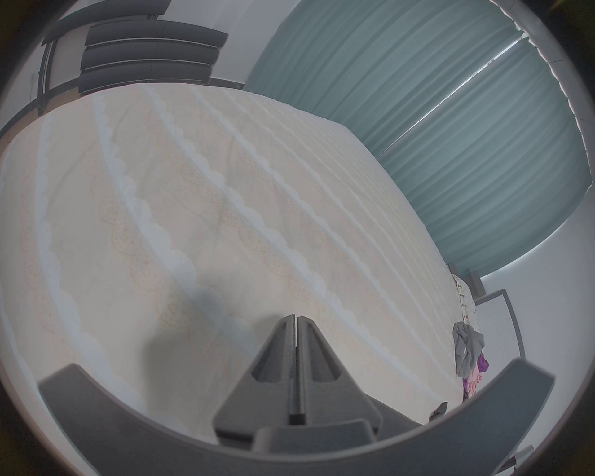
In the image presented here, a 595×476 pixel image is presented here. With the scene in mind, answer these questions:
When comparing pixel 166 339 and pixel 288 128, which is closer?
pixel 166 339

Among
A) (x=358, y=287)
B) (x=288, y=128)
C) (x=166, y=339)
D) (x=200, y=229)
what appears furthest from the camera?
(x=288, y=128)

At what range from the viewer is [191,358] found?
0.230 feet

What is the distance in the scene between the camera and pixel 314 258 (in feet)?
0.55

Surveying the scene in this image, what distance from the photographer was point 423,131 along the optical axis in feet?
3.00

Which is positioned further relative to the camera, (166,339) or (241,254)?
(241,254)

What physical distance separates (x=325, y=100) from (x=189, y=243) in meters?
1.71

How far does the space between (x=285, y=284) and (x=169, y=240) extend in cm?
9.6

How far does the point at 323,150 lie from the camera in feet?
1.21

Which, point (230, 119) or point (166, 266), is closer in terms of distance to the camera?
point (166, 266)

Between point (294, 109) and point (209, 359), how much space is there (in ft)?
2.12

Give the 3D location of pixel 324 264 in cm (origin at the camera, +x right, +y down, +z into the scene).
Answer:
(2.9, 2.9, 17.2)

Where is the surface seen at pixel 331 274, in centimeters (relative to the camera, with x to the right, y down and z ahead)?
(3.7, 4.0, 17.1)

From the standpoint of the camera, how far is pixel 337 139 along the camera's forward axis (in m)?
0.55

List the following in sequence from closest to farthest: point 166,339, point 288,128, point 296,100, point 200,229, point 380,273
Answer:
point 166,339 → point 200,229 → point 380,273 → point 288,128 → point 296,100

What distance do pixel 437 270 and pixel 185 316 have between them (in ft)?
3.00

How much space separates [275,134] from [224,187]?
0.18 meters

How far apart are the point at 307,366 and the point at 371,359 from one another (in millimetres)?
150

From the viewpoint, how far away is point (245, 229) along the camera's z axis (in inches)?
5.35

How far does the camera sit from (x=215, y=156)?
158 mm

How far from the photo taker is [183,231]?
103 millimetres

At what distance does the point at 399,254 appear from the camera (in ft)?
1.10

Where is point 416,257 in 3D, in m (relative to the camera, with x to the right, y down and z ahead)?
(0.375, 0.060, 0.432)
